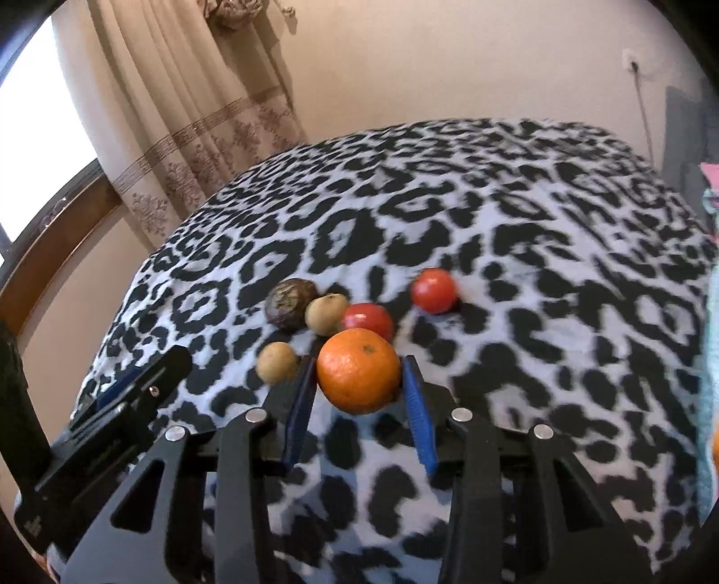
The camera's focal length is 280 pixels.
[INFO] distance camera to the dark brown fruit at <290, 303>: 0.180 metres
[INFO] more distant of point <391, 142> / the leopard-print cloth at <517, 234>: point <391, 142>
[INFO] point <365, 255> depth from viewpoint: 0.213 metres
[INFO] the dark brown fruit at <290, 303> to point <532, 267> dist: 0.164 metres
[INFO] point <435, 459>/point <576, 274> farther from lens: point <576, 274>
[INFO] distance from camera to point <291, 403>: 0.083 metres
